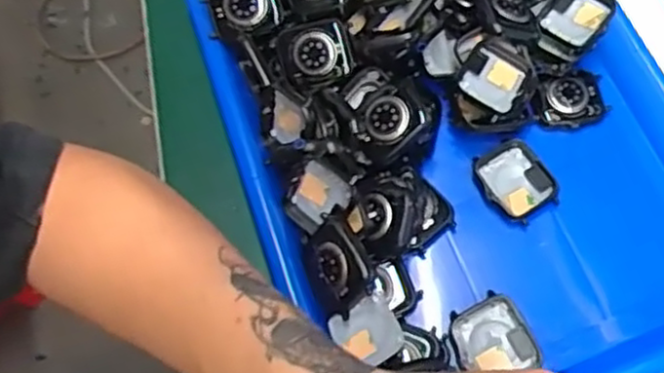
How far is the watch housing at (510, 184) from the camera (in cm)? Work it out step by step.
Opposite edges: (494, 148), (535, 212)
Actual span ≈ 4.3 cm
Span in the image = √((535 − 494)² + (212 − 148)²) = 76 px
Focal length ≈ 690 px
Distance = focal length × actual span / span in the image = 690 × 4.3 / 76 = 39.0 cm
